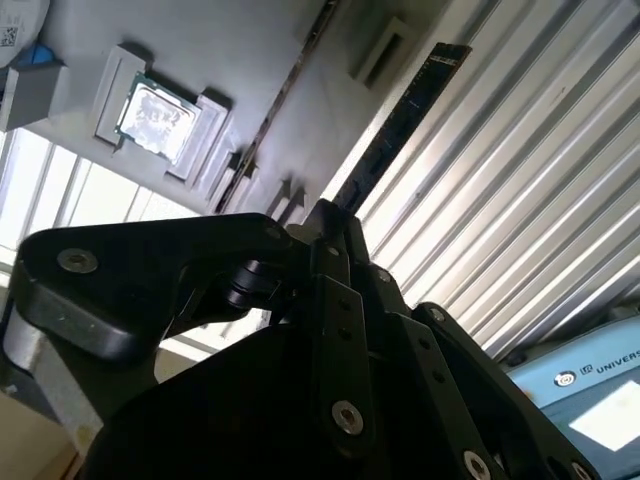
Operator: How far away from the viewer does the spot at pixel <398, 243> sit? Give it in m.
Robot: 0.286 metres
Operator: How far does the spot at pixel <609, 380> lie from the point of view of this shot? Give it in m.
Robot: 0.322 metres
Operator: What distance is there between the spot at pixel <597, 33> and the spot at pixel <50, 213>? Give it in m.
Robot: 0.356 metres
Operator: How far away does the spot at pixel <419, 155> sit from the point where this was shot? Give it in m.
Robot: 0.254 metres
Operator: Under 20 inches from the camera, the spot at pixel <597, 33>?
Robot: Yep
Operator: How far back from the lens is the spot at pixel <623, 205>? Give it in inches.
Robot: 10.9 inches
